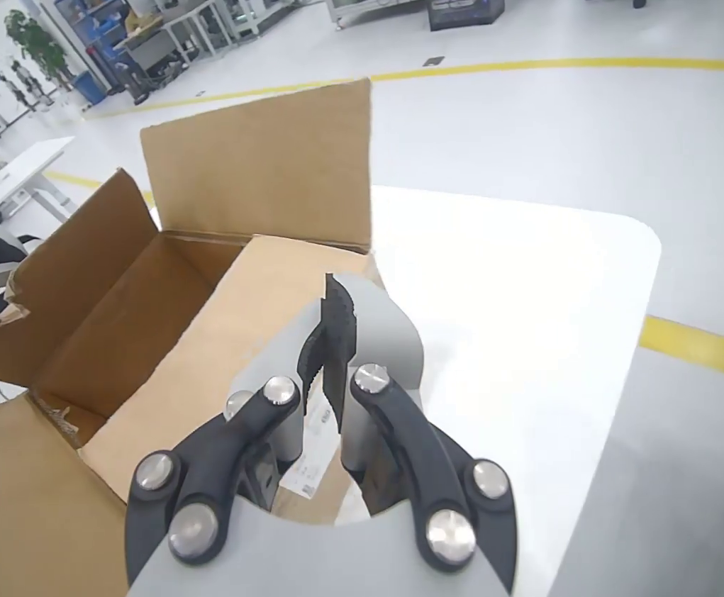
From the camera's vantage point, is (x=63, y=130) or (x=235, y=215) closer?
(x=235, y=215)

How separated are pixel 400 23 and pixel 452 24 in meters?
0.606

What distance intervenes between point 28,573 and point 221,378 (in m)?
0.160

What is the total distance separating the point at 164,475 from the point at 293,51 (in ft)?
13.603

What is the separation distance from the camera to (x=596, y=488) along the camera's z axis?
761 mm

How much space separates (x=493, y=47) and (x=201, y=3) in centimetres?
405.0

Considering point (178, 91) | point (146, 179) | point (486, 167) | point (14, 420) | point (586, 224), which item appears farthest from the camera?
point (178, 91)

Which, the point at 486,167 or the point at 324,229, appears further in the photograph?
the point at 486,167

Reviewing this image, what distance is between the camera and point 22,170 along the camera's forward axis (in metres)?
1.619

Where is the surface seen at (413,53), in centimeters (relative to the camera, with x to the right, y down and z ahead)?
(35.5, -174.3, 240.7)

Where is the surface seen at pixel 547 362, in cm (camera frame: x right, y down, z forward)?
(17.9, 6.3, 34.2)

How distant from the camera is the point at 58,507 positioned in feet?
0.669

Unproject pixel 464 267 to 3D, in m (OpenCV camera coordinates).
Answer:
(0.124, -0.038, 0.435)

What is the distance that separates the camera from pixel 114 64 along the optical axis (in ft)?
13.368

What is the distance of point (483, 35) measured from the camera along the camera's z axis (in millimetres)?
2256

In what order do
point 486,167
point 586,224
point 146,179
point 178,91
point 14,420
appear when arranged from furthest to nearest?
1. point 178,91
2. point 146,179
3. point 486,167
4. point 586,224
5. point 14,420

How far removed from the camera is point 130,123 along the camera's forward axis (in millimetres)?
3547

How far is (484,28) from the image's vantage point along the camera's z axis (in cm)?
230.4

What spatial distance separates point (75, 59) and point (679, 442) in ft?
22.742

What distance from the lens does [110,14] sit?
160.46 inches

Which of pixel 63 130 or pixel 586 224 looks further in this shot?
pixel 63 130

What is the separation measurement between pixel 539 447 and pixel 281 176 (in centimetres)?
31.9

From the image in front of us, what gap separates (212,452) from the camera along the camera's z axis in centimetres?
6.8
